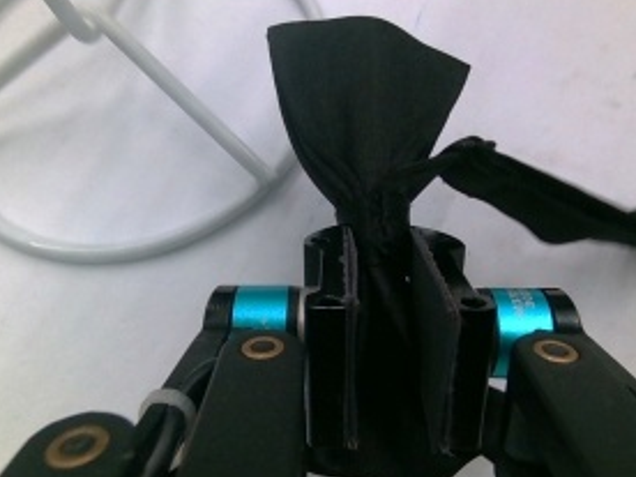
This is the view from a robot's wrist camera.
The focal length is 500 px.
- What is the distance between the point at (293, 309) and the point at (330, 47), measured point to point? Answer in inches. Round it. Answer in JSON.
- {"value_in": 2}
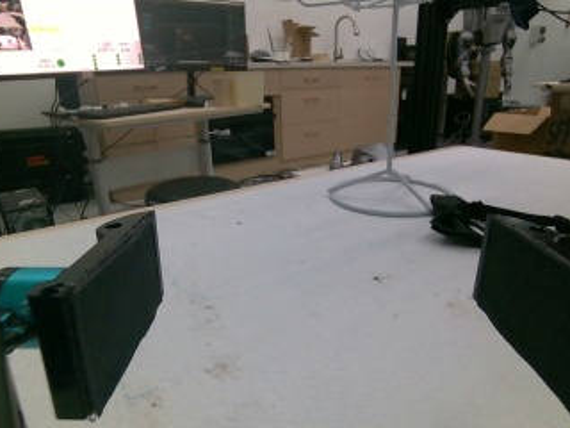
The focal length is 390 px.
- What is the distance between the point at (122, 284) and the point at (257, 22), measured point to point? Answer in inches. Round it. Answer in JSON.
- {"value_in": 125}
